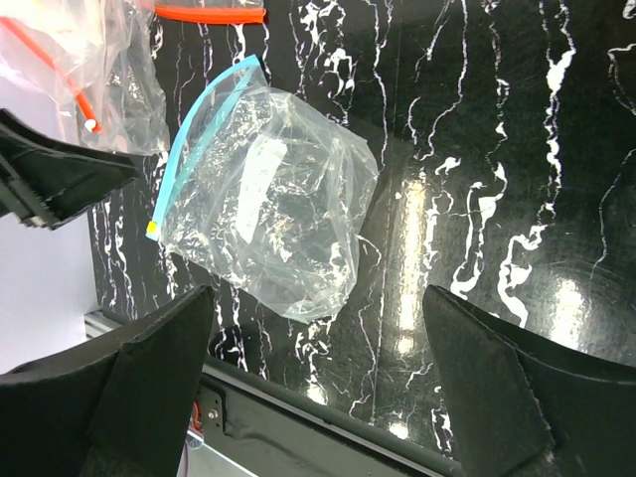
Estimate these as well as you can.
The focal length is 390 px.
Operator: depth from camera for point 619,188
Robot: approx. 273 millimeters
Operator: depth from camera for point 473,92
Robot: approx. 314 millimeters
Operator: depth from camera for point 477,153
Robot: approx. 321 millimeters
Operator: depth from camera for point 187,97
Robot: approx. 504 millimeters
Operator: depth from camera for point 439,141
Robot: approx. 336 millimeters
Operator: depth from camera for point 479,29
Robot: approx. 304 millimeters
